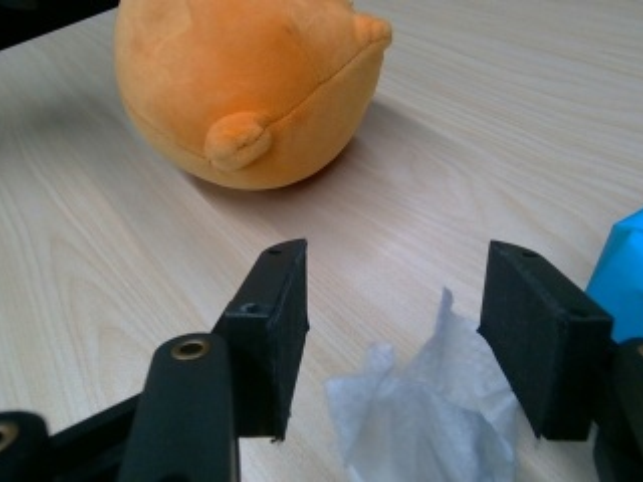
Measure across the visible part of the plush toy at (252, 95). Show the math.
True size ≈ 12.1 cm
Edge pixels: (121, 95), (372, 95)
Size in pixels = 372 - 121 = 251 px
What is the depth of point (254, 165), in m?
0.201
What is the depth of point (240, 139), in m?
0.186
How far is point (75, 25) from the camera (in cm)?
49.4
